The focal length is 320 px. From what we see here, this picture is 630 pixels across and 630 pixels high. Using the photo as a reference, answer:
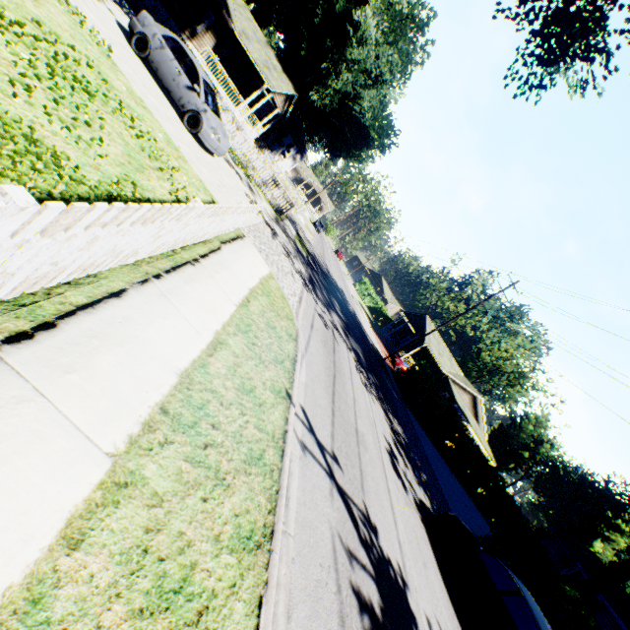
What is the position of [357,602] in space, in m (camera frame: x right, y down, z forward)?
(0.60, 4.03, 4.41)

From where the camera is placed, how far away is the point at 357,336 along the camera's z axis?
21.7 metres

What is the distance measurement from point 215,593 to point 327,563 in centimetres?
230

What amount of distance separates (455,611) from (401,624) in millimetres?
4015

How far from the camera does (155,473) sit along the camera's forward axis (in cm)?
271

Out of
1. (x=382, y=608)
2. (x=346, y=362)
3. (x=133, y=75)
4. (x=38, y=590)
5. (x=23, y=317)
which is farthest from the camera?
(x=346, y=362)

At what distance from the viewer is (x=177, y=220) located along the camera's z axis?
3756 millimetres

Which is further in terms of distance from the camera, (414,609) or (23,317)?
(414,609)

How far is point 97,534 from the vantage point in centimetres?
211

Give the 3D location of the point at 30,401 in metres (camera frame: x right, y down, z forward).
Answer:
(-1.99, 0.60, 2.20)

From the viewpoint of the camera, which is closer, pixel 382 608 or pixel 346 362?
pixel 382 608

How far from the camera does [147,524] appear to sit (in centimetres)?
242

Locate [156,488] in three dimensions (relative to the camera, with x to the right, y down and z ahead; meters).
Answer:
(-1.33, 1.46, 2.64)

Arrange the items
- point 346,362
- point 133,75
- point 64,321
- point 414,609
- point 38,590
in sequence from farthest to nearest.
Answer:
point 346,362 → point 133,75 → point 414,609 → point 64,321 → point 38,590

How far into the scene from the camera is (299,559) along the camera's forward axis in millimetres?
3885

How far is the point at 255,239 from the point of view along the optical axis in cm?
1120

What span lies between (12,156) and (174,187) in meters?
4.02

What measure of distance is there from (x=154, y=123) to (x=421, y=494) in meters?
14.7

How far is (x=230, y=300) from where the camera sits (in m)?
6.17

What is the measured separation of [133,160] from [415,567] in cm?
1044

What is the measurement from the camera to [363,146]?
32.6 meters

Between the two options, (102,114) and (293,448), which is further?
(102,114)

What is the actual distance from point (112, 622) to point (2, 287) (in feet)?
7.58
